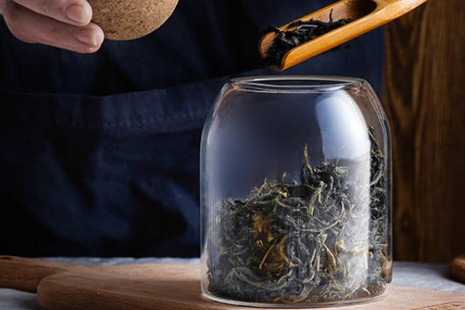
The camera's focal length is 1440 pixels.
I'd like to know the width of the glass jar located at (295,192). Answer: 9.4 centimetres
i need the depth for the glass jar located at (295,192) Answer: 70.0 centimetres
